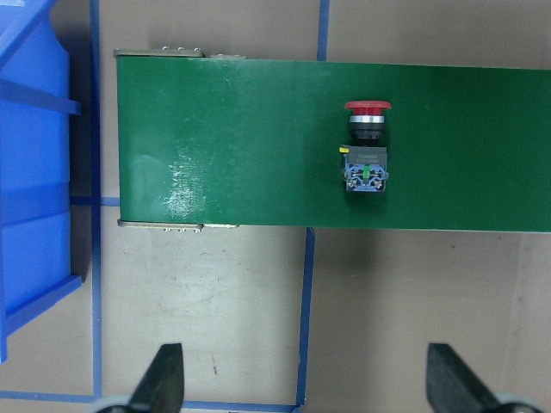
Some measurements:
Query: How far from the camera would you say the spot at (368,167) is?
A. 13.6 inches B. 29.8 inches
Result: A. 13.6 inches
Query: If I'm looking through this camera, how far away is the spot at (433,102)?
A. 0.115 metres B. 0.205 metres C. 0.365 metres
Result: C. 0.365 metres
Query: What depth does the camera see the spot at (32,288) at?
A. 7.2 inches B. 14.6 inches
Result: B. 14.6 inches
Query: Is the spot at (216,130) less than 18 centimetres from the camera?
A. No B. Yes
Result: A. No
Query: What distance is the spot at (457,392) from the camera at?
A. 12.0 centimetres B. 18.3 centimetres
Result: A. 12.0 centimetres
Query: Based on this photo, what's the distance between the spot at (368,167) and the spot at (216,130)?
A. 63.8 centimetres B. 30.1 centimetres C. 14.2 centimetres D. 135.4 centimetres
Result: C. 14.2 centimetres
